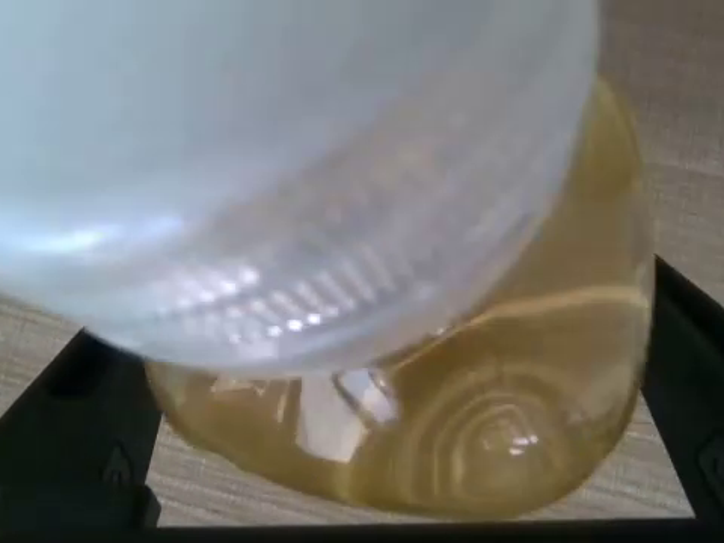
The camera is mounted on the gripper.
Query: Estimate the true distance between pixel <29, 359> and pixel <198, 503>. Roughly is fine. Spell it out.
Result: nine centimetres
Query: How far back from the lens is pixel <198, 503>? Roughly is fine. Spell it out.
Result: nineteen centimetres
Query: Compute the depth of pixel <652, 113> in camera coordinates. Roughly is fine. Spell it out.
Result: twenty-two centimetres
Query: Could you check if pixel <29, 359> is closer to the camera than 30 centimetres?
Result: yes
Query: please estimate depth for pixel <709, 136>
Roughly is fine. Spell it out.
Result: twenty-two centimetres
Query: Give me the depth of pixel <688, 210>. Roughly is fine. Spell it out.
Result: twenty-one centimetres
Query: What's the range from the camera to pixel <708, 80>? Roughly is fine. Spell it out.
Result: twenty-two centimetres
